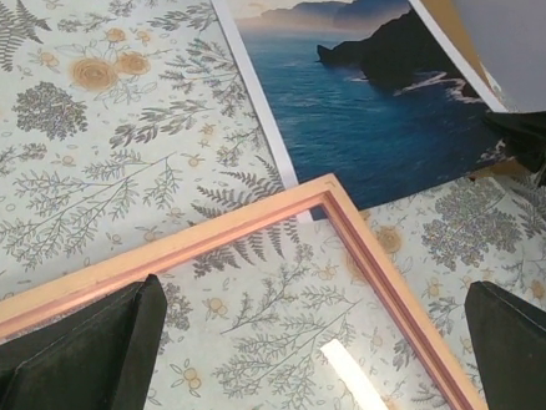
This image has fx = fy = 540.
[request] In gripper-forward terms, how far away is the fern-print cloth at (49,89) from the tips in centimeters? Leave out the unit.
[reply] 31.7
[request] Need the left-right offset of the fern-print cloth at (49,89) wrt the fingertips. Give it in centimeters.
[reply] left by 24.4
